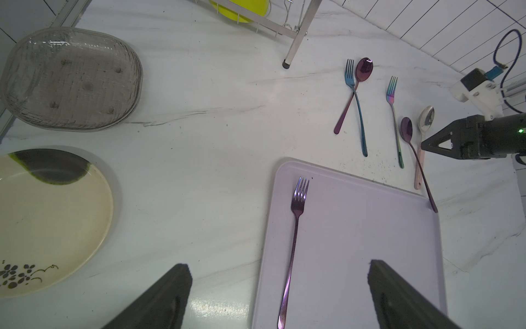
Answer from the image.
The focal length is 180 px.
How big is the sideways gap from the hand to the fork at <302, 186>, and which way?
Right: 6.1 cm.
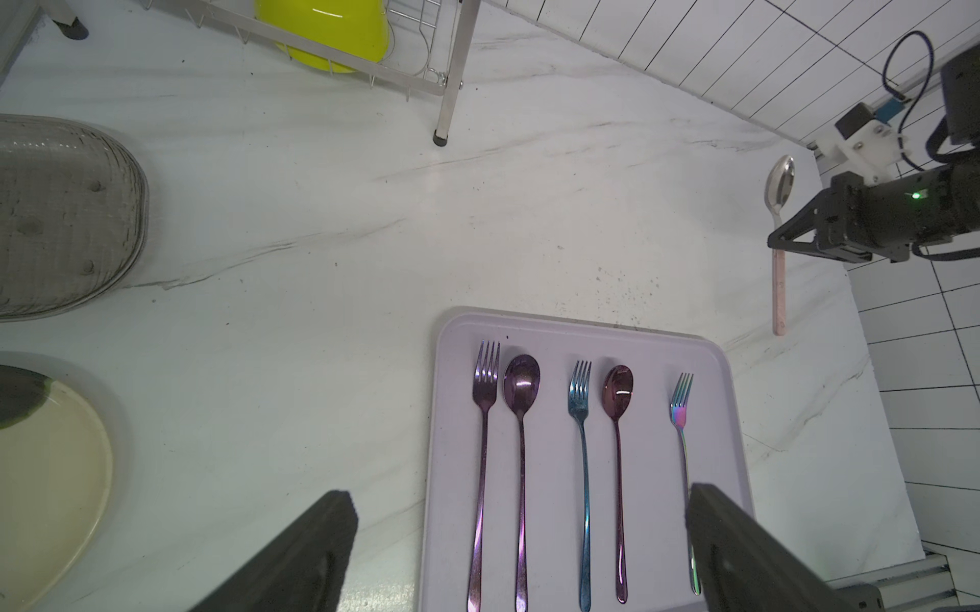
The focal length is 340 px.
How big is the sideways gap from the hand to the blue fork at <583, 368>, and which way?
Right: 9.3 cm.
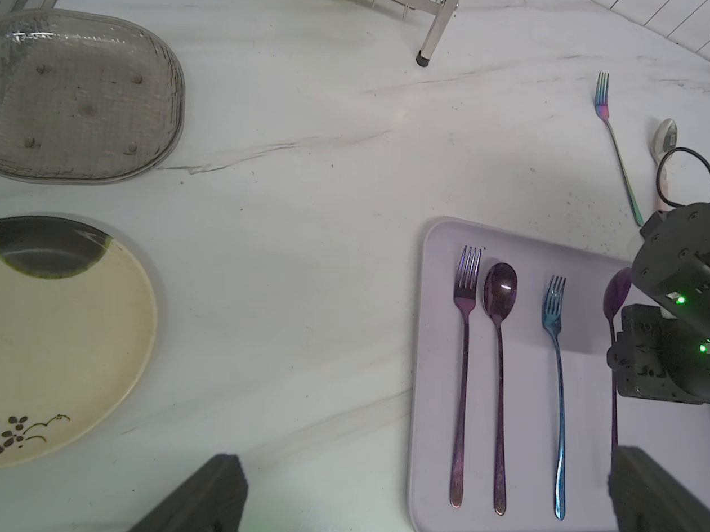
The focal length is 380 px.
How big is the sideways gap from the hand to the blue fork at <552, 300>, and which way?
Right: 16.2 cm.
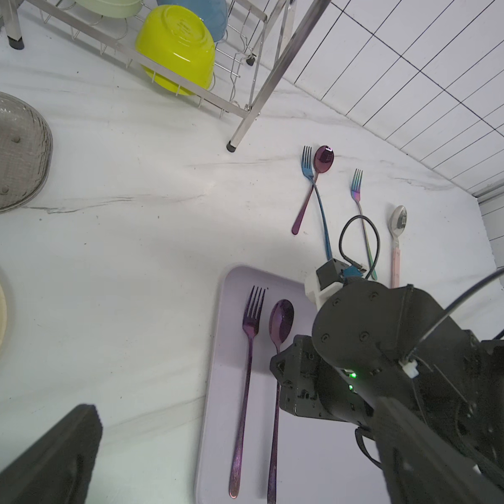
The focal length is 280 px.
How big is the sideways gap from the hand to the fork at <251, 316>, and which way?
Right: 4.3 cm.
